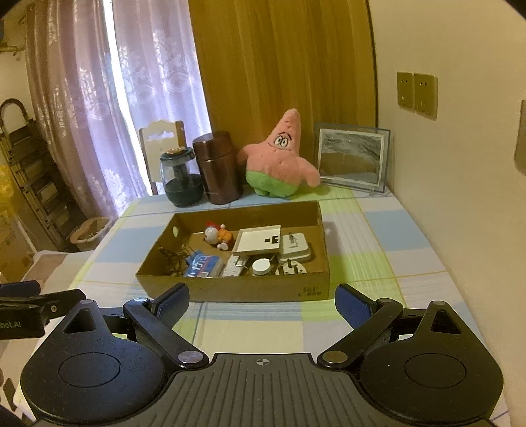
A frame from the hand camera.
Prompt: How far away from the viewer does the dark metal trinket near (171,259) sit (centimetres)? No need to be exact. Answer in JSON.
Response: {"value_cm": 51}

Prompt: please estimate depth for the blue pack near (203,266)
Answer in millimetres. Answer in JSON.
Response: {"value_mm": 441}

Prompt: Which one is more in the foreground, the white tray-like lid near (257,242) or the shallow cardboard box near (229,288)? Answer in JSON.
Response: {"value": "shallow cardboard box"}

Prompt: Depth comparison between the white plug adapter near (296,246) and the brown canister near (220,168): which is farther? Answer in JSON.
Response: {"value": "brown canister"}

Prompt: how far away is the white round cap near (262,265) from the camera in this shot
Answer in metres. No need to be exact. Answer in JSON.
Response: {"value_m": 0.42}

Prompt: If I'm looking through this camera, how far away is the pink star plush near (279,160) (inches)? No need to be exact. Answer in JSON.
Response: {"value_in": 24}

